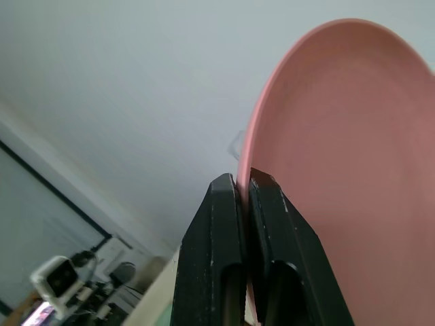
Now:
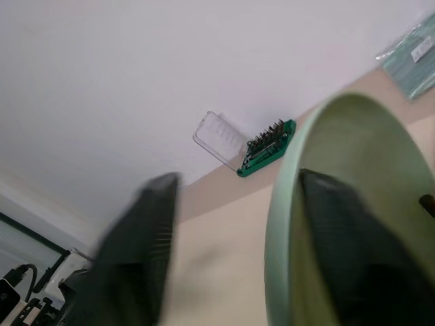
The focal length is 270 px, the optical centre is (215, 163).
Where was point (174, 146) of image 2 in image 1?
[214, 153]
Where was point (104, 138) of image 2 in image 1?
[154, 138]
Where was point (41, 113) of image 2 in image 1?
[105, 112]
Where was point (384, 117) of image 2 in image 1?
moved
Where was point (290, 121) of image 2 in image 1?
hidden
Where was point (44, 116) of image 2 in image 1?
[107, 114]
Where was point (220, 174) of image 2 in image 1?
hidden
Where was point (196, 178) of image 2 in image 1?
hidden
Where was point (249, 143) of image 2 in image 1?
hidden
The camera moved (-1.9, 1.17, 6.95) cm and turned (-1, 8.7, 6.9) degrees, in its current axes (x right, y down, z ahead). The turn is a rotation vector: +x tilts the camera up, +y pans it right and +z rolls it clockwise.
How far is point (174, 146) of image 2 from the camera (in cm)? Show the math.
Match in image 1: (214, 153)
Lens distortion: small
With the camera's turn undone = (214, 153) rotated by (1, -8.7, -6.9) degrees = (171, 151)
Disparity in y = 151 - 146 = 5 px, too small to triangulate
Estimated depth ≈ 84.9 cm
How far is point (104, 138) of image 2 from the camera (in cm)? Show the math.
Match in image 1: (154, 138)
Lens distortion: small
With the camera's turn undone = (154, 138) rotated by (1, -8.7, -6.9) degrees = (106, 142)
Disparity in y = 142 - 138 = 4 px, too small to triangulate
Estimated depth ≈ 92.3 cm
